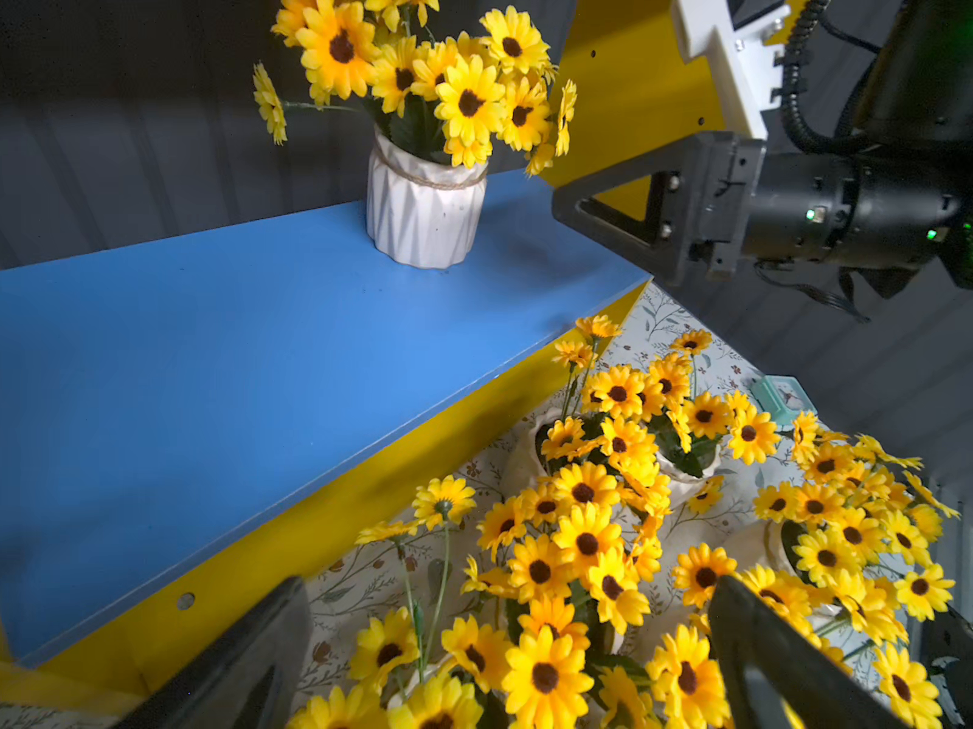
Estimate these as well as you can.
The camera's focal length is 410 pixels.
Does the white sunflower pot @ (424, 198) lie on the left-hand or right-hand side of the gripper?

That's left.

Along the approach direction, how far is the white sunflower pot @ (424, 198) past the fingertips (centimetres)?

23.9 centimeters.

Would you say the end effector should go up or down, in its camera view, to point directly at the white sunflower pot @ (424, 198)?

Up.

